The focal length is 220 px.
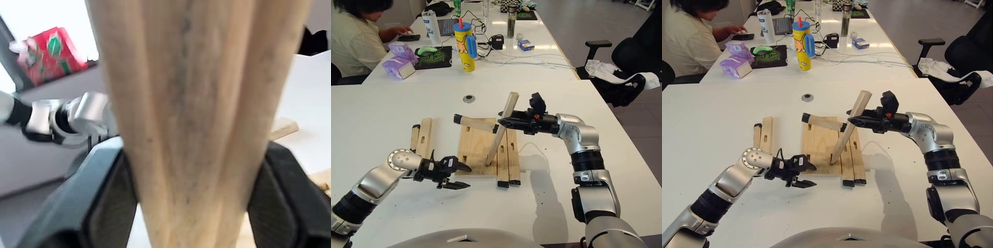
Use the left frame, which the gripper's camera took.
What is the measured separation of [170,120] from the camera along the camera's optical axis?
0.062 m

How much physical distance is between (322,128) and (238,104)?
380 mm

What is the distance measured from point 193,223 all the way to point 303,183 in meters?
0.043

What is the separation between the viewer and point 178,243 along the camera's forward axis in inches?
3.51

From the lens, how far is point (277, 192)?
5.7 centimetres

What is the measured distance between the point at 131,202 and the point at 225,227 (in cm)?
3.9

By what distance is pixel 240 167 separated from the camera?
6.7cm

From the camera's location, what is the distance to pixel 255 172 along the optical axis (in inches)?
2.69

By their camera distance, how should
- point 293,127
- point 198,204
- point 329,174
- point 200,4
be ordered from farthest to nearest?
point 293,127, point 329,174, point 198,204, point 200,4

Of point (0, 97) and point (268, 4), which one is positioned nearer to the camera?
point (268, 4)

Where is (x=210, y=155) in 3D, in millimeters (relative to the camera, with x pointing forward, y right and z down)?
(65, 14, 10)

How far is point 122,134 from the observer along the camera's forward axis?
0.222 ft

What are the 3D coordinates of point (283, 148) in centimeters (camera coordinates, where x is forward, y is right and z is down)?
(6.9, 4.0, 0.8)

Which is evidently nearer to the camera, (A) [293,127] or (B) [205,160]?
(B) [205,160]

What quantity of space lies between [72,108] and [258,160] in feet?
1.331

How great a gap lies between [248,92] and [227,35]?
1.6 centimetres

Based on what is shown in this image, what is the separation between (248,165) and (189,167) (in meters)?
0.019

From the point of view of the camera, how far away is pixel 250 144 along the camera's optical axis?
0.208ft

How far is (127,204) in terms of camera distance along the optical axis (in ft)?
0.237

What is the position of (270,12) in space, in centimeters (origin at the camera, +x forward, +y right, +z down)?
(5.1, 2.5, -2.7)

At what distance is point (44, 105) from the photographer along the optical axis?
477 mm

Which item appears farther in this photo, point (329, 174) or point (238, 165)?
point (329, 174)

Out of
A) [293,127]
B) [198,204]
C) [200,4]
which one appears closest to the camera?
[200,4]
